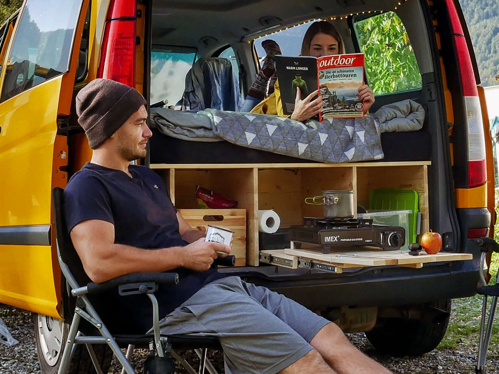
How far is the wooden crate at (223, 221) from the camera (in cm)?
381.4
